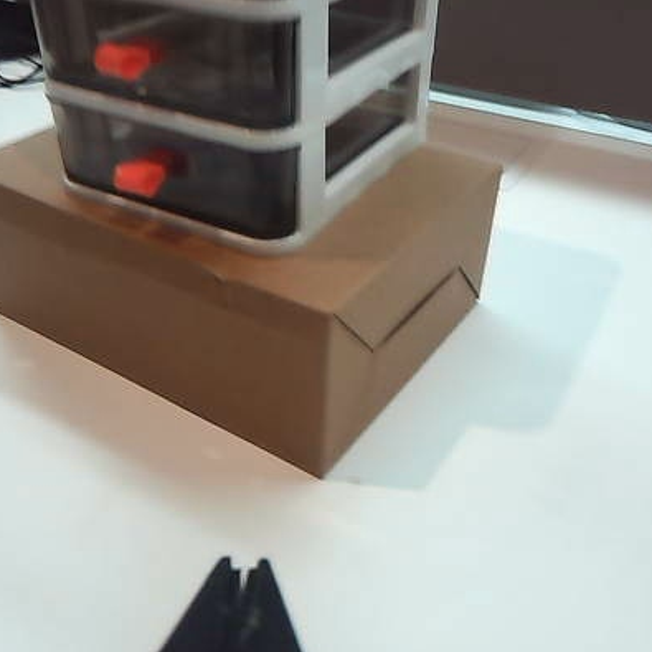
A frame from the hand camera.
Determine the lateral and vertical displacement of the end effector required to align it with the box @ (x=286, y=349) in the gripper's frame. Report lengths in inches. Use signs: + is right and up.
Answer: (-0.3, -3.8)
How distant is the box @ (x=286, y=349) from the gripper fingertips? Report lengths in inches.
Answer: 8.3
